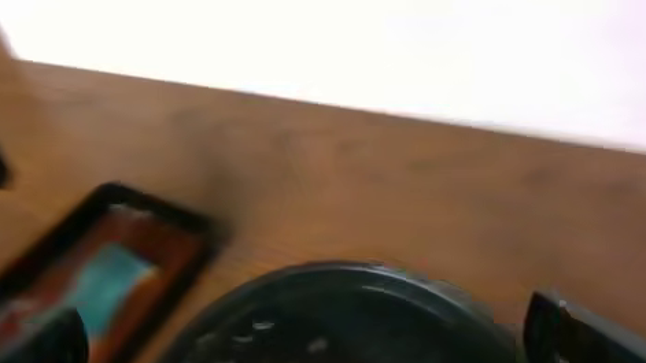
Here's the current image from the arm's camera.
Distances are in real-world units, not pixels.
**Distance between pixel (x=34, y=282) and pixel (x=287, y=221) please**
about 0.292 meters

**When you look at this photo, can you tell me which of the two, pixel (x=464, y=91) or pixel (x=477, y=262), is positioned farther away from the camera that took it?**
pixel (x=464, y=91)

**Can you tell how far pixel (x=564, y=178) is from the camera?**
about 0.548 meters

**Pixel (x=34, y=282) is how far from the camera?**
about 0.474 meters

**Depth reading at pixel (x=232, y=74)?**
about 0.731 meters

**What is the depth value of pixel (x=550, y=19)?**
about 0.526 meters

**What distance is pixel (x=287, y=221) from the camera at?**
about 0.533 meters

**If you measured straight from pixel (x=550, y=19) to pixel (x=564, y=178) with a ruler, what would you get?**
about 0.186 meters

